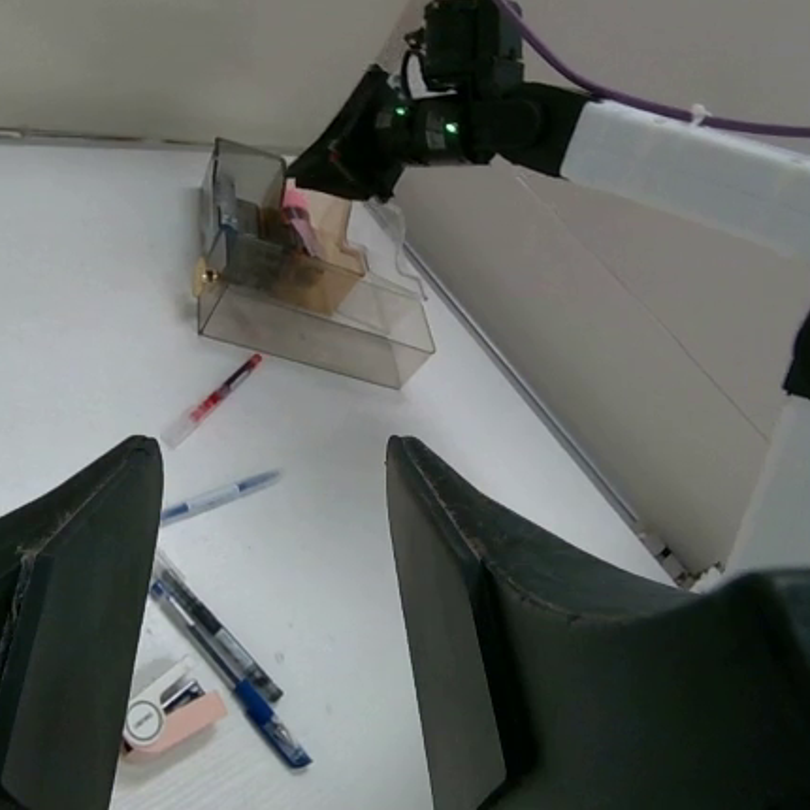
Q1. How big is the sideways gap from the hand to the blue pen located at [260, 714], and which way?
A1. left 1.9cm

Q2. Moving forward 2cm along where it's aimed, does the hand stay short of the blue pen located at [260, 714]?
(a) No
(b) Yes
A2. (b)

